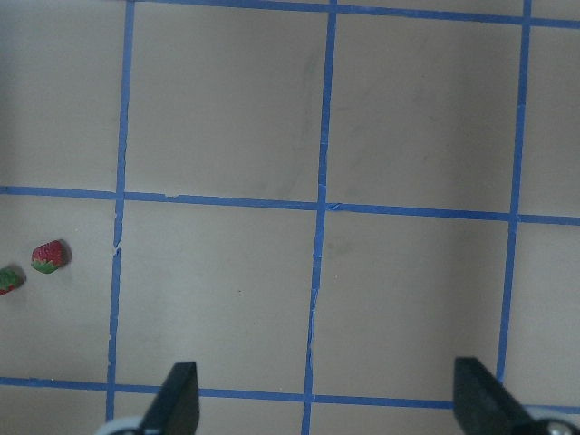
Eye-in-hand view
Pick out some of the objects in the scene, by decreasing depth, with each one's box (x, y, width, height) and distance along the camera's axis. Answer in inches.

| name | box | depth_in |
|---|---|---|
| red strawberry | [0, 267, 20, 28] | 19.4 |
| red strawberry | [32, 240, 33, 34] | 19.0 |

